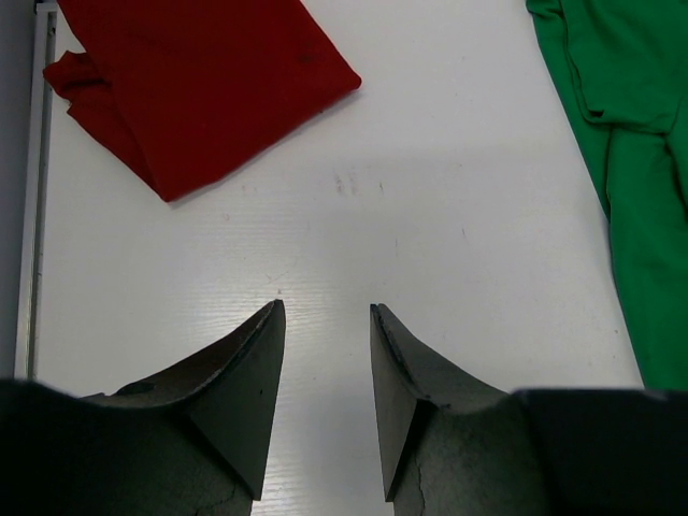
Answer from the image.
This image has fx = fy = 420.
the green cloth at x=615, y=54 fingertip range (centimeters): 45
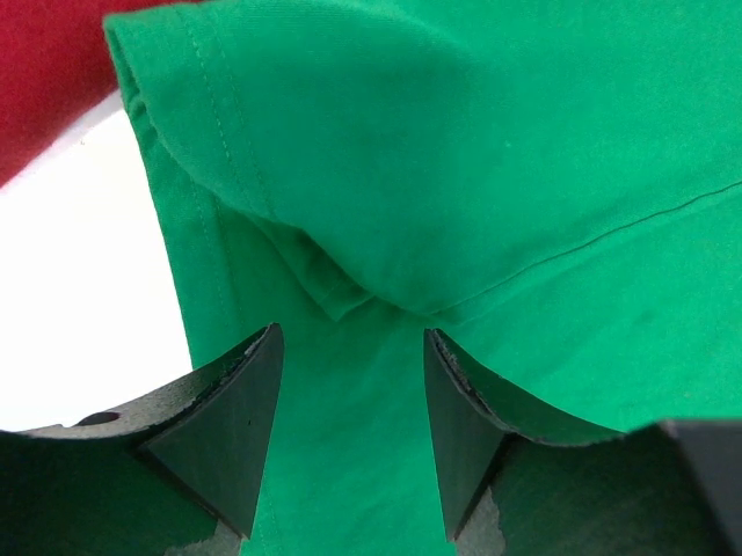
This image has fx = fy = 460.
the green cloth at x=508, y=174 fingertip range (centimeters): 8
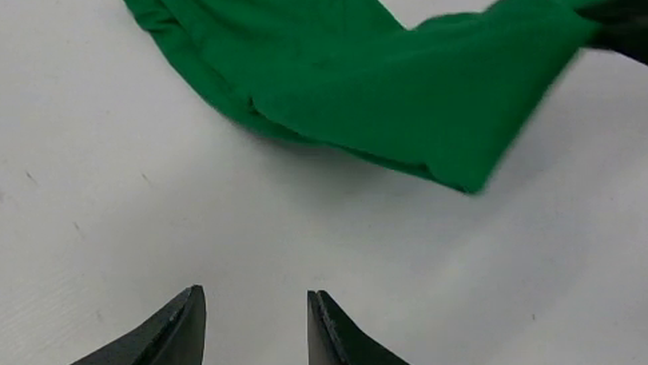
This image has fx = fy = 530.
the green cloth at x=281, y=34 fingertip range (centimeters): 36
